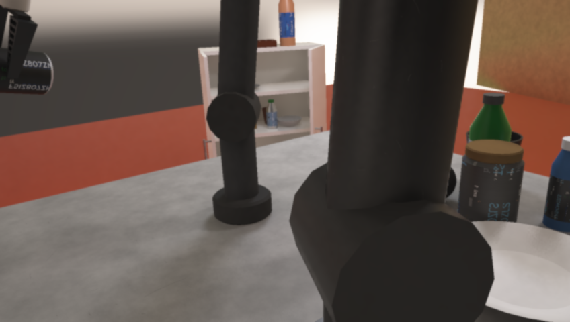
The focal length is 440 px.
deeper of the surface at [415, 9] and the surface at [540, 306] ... The surface at [540, 306]
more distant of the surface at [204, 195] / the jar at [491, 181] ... The surface at [204, 195]
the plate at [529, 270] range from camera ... 51.4 cm
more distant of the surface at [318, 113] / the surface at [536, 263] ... The surface at [318, 113]
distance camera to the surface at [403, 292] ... 26.4 cm
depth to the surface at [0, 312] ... 48.7 cm
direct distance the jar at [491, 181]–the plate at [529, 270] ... 12.6 cm
